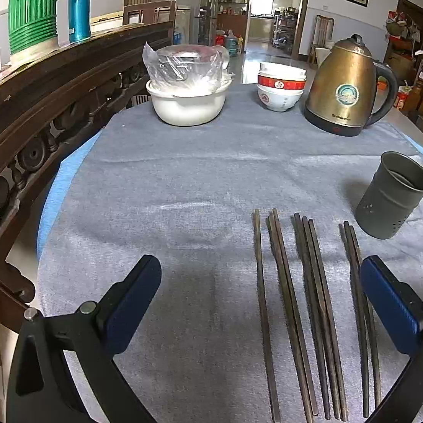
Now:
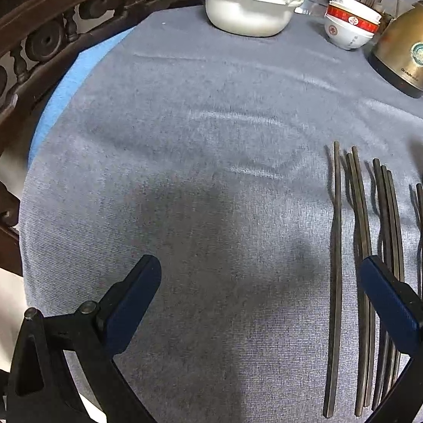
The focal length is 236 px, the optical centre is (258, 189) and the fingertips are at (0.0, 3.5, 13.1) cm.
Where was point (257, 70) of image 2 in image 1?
[197, 159]
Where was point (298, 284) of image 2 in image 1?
[233, 321]
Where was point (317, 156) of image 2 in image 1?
[244, 224]
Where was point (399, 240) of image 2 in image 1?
[323, 276]
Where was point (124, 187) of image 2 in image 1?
[109, 268]
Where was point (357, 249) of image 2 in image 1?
[281, 290]
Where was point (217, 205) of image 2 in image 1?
[169, 274]
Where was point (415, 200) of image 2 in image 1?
[344, 236]
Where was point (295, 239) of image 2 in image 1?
[227, 290]
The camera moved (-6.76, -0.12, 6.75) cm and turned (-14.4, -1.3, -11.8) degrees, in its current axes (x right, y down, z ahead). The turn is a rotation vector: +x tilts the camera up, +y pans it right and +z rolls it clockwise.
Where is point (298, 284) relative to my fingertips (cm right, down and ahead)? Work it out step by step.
Same point in image 1: (233, 321)
Lens distortion: too large to triangulate
Depth ≈ 15.5 cm
Right of the camera ≈ 2.8 cm
Down from the camera ≈ 6.7 cm
From the fingertips = (right, down, depth) − fingertips = (2.8, 6.7, 15.5) − (0.0, 3.5, 13.1) = (2.8, 3.2, 2.4) cm
Is that point where the fingertips would close? no
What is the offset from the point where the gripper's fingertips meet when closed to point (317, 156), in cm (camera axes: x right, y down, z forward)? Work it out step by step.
Same point in image 1: (244, 224)
Lens distortion: small
Corrected for the turn = (244, 224) rotated by (14.4, 1.3, 11.8) degrees = (249, 162)
Disparity in x = 249 − 317 = -68 px
Pixels from centre = 249 − 258 = -9 px
Depth = (focal length × move right − pixels from centre × move ahead) ÷ disparity = (236 × (-6.76) − (-9) × 6.75) ÷ (-68) = (-1595.36 − (-60.75)) ÷ (-68) = -1534.61 ÷ (-68) = 22.6 cm
Right of the camera ≈ 5.8 cm
Down from the camera ≈ -3.2 cm
From the fingertips = (right, down, depth) − fingertips = (5.8, -3.2, 22.6) − (0.0, 3.5, 13.1) = (5.8, -6.7, 9.5) cm
Is that point where the fingertips would close? no
